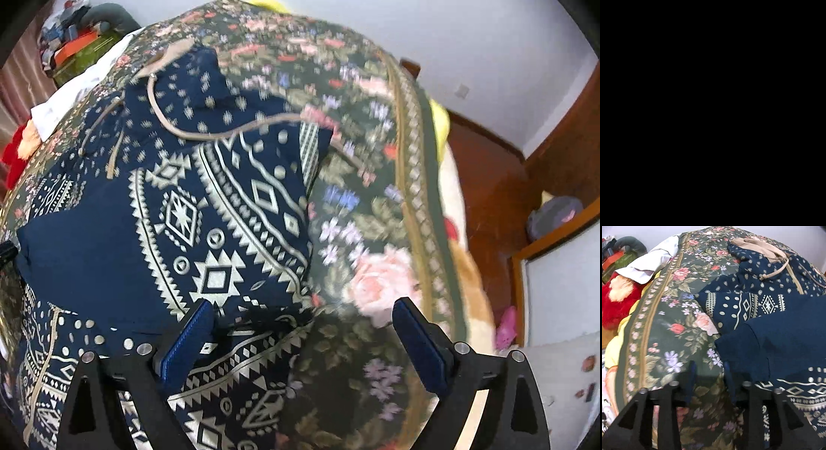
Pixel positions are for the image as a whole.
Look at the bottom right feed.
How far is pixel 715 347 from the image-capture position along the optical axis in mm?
156

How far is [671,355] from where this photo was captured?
0.125 metres

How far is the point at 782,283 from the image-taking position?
186mm

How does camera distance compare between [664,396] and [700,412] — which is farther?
[700,412]

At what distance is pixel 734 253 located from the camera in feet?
0.751

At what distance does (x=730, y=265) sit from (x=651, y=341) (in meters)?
0.250

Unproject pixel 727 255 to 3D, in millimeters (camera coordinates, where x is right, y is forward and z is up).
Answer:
(45, 260, 262)

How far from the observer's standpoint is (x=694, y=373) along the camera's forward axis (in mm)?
96

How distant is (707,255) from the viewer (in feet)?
0.967

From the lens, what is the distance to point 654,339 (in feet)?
0.424

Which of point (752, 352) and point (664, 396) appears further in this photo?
point (752, 352)

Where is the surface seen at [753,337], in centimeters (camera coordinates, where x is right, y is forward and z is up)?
(5.2, 13.1, 0.0)

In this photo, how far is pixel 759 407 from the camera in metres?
0.052

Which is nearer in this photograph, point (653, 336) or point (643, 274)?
point (653, 336)

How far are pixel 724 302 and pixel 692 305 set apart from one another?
5.8 centimetres

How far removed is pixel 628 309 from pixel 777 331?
14.82 inches

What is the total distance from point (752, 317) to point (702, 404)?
0.160 metres
